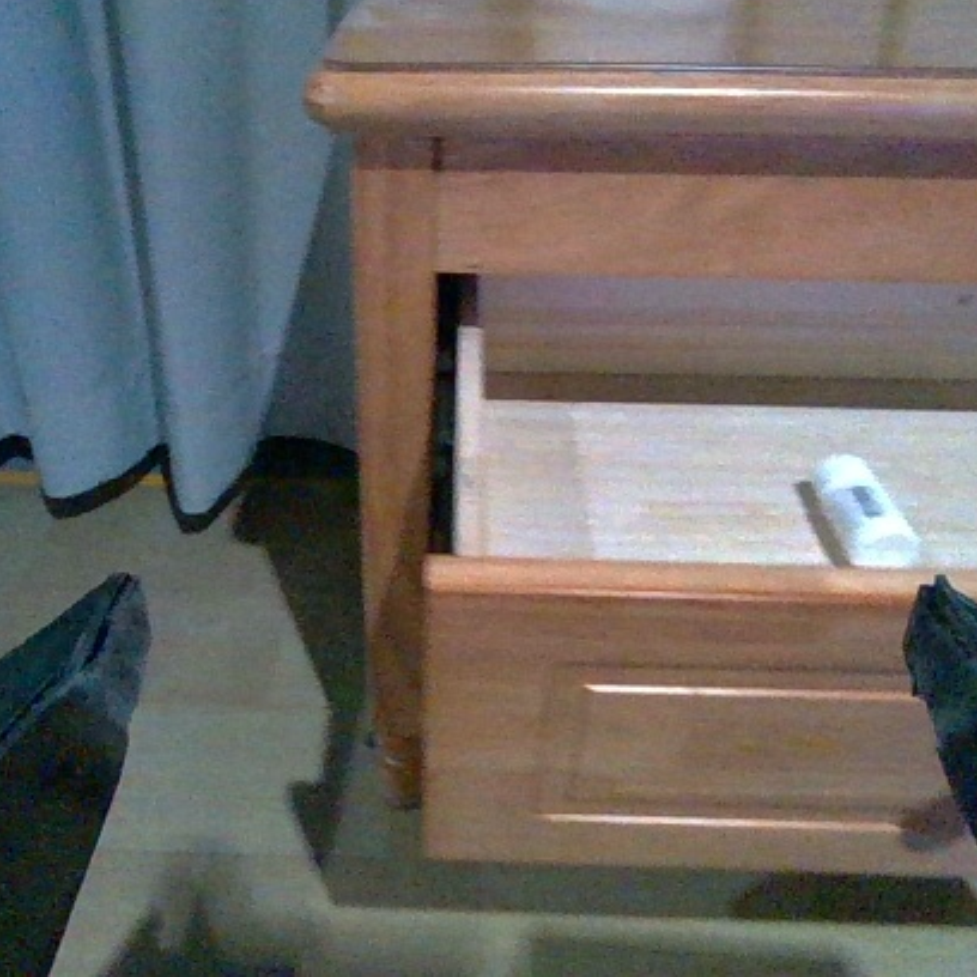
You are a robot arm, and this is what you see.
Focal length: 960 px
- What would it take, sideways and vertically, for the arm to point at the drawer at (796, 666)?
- right 10.6 centimetres, down 15.2 centimetres
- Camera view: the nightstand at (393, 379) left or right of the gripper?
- left
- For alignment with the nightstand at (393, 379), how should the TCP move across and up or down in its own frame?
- left 2.7 centimetres, down 12.5 centimetres
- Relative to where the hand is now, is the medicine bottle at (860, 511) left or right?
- right
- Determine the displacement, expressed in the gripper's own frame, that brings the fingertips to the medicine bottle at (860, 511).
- right 17.4 centimetres, down 17.1 centimetres, forward 25.7 centimetres
